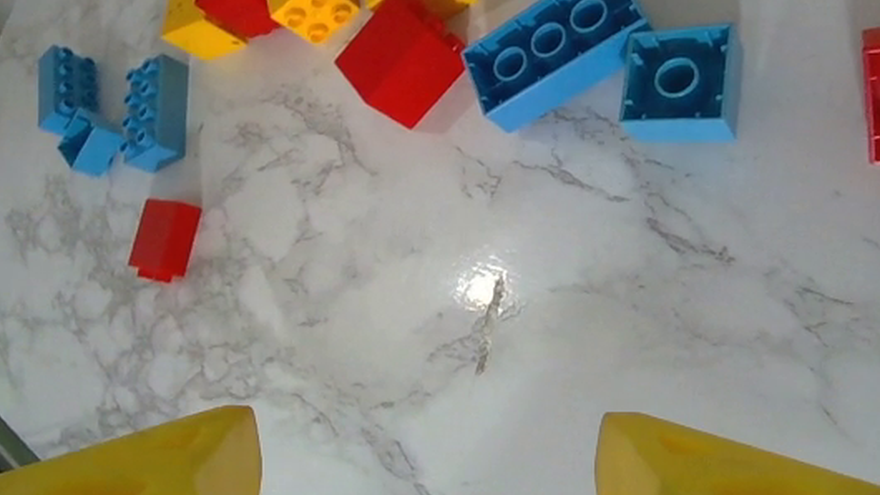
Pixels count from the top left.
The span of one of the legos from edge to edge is 44 millimeters.
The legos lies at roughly 266 millimeters from the camera.
